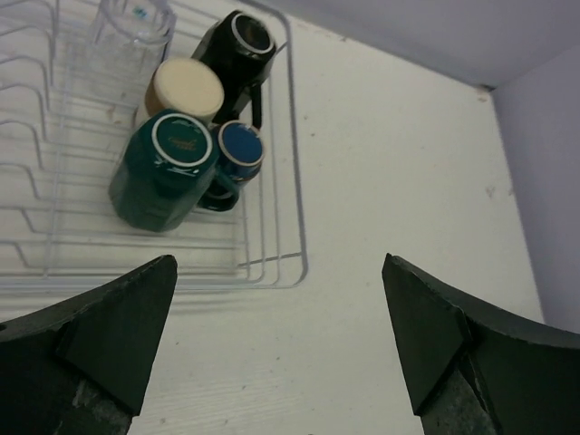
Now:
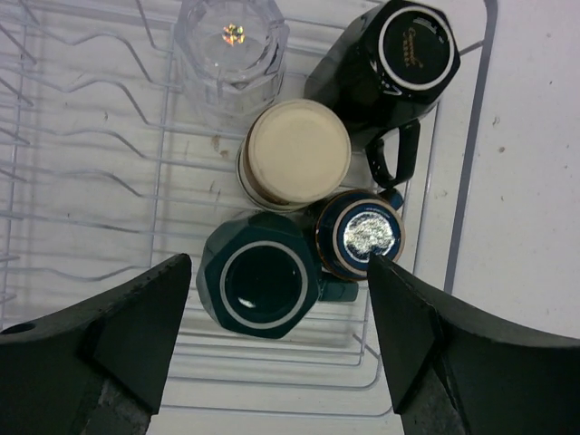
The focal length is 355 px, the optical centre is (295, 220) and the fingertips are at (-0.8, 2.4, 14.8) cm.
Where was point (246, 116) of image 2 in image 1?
[143, 76]
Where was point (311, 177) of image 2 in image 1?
[200, 100]
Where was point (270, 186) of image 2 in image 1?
[174, 101]
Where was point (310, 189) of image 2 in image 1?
[200, 107]
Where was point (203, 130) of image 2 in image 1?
[99, 105]
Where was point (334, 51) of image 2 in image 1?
[203, 40]
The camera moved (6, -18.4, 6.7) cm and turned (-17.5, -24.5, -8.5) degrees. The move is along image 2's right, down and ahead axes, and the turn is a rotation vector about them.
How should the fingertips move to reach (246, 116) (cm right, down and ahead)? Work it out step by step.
Match in image 1: (143, 76)
Lens distortion: small
With the camera's turn undone = (143, 76) rotated by (17.5, 24.5, 8.5) degrees = (325, -68)
Shift in y = -68 - 116 = -184 px
Pixels from centre = -68 - 220 = -288 px
Depth = (focal length * move down - pixels from centre * move ahead) / shift = (355 * (-18.4) - (-288) * 6.7) / (-184) = (-6532 - (-1929.6)) / (-184) = -4602.4 / (-184) = 25.0 cm
Right of the camera = (x - centre x) * depth / focal length = (246 - 295) * 25.0 / 355 = -3.5 cm
Down from the camera = (y - centre y) * depth / focal length = (116 - 220) * 25.0 / 355 = -7.3 cm
Offset = (right, down, depth) - fingertips = (-3.5, -7.3, 25.0) - (-0.8, 2.4, 14.8) = (-2.7, -9.7, 10.2) cm
Would closing now pinch that exact spot? no
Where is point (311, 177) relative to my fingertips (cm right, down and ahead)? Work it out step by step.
Match in image 1: (200, 100)
Lens distortion: small
With the camera's turn undone = (200, 100) rotated by (17.5, 24.5, 8.5) degrees = (383, -42)
Shift in y = -42 - 177 = -219 px
Pixels from centre = -42 - 220 = -262 px
Depth = (focal length * move down - pixels from centre * move ahead) / shift = (355 * (-18.4) - (-262) * 6.7) / (-219) = (-6532 - (-1755.4)) / (-219) = -4776.6 / (-219) = 21.8 cm
Right of the camera = (x - centre x) * depth / focal length = (311 - 295) * 21.8 / 355 = 1.0 cm
Down from the camera = (y - centre y) * depth / focal length = (177 - 220) * 21.8 / 355 = -2.6 cm
Offset = (right, down, depth) - fingertips = (1.0, -2.6, 21.8) - (-0.8, 2.4, 14.8) = (1.8, -5.0, 7.0) cm
Would closing now pinch that exact spot? no
